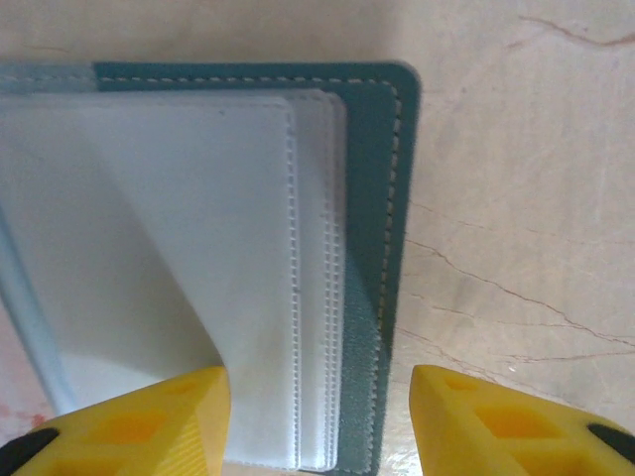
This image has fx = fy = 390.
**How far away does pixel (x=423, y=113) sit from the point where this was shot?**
That's 80 millimetres.

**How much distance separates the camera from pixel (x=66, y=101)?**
It's 72 millimetres away.

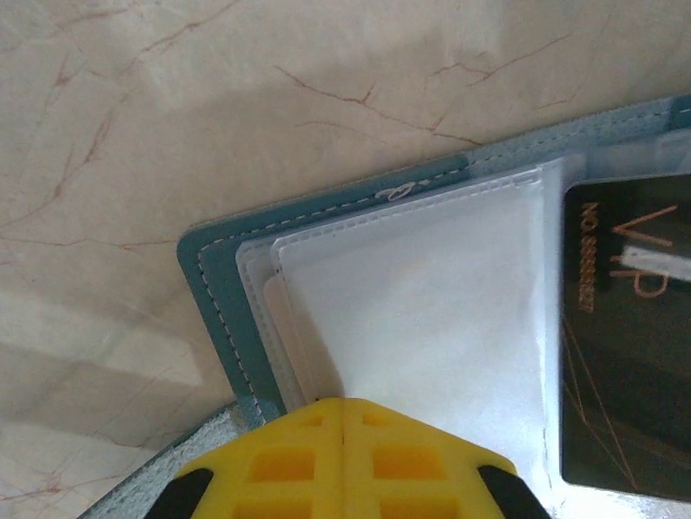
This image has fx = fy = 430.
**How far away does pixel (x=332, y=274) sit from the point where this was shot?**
That's 84 millimetres.

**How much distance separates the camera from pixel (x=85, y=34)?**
It's 65 millimetres away.

